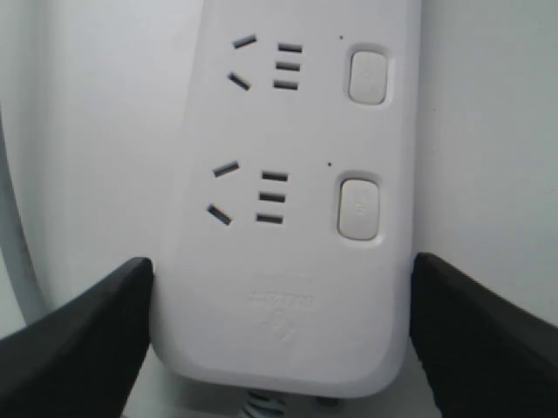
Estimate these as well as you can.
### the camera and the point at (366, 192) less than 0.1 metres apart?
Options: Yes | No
No

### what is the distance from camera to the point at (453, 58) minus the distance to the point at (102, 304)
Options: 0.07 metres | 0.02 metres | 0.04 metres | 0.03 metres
0.07 metres

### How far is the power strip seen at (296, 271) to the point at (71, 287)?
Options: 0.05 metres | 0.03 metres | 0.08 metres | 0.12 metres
0.08 metres

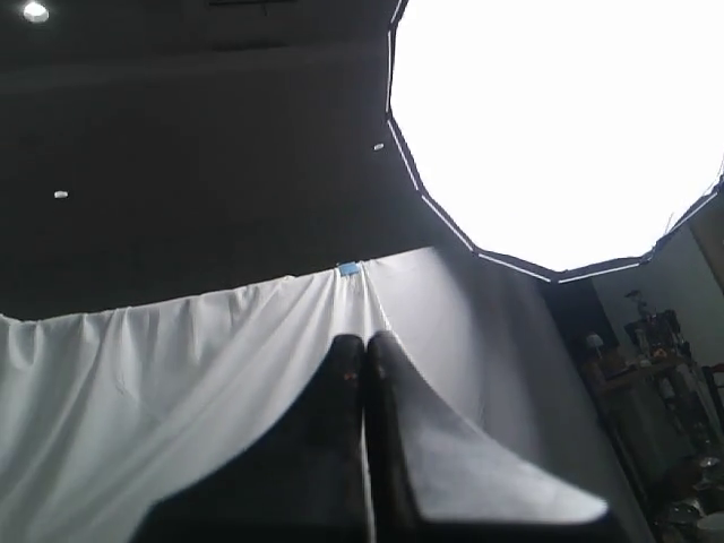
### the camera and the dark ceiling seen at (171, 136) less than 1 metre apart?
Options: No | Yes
No

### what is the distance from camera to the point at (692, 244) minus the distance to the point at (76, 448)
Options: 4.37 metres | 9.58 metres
4.37 metres

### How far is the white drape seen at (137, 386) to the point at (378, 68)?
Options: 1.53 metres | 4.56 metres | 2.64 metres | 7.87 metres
2.64 metres

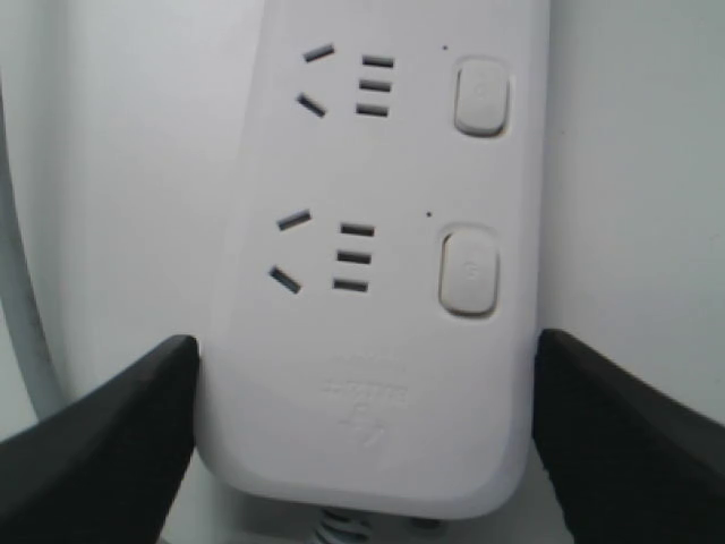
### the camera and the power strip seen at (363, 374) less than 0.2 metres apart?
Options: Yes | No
Yes

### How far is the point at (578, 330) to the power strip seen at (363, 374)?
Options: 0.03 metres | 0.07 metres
0.07 metres

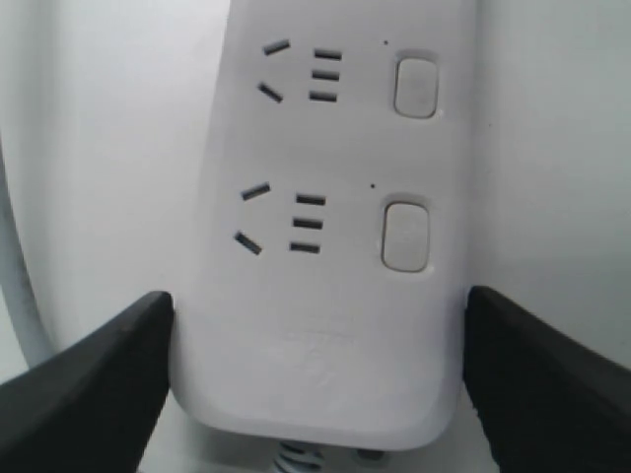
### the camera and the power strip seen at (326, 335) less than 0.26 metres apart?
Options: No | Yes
Yes

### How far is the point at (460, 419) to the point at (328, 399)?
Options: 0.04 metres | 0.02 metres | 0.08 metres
0.04 metres

